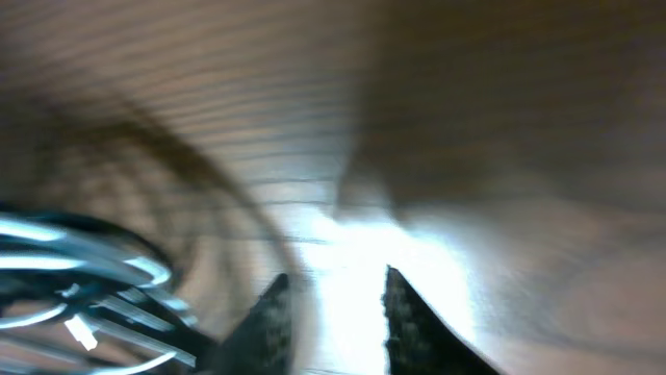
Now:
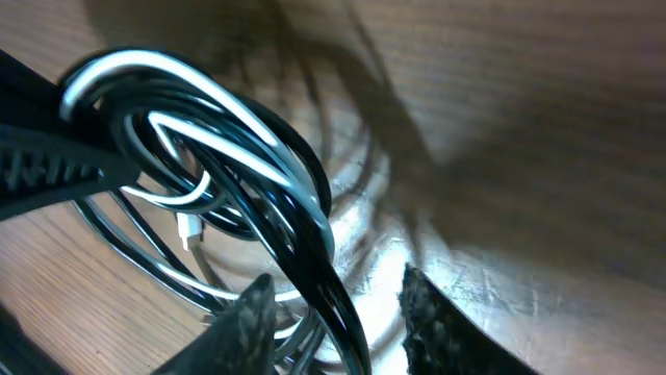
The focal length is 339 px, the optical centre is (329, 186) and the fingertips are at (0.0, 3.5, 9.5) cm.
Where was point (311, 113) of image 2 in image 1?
[130, 185]
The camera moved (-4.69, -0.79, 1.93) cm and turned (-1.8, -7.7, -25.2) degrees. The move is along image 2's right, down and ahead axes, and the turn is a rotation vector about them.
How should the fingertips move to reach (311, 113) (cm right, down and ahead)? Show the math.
Match in image 1: (130, 185)
Lens distortion: small
With the camera's turn undone = (130, 185) rotated by (1.8, 7.7, 25.2) degrees = (205, 105)
Disparity in x = 205 - 311 = -106 px
Pixels from centre = 205 - 329 = -124 px
Depth = (focal length * move right - pixels from centre * move ahead) / disparity = (339 * (-4.69) - (-124) * 1.93) / (-106) = (-1589.91 - (-239.32)) / (-106) = -1350.59 / (-106) = 12.7 cm
Right of the camera = (x - centre x) * depth / focal length = (311 - 329) * 12.7 / 339 = -0.7 cm
Down from the camera = (y - centre y) * depth / focal length = (113 - 186) * 12.7 / 339 = -2.7 cm
From the fingertips = (right, down, depth) - fingertips = (-0.7, -2.7, 12.7) - (0.0, 3.5, 9.5) = (-0.7, -6.2, 3.2) cm
Would closing now pinch that exact spot? no
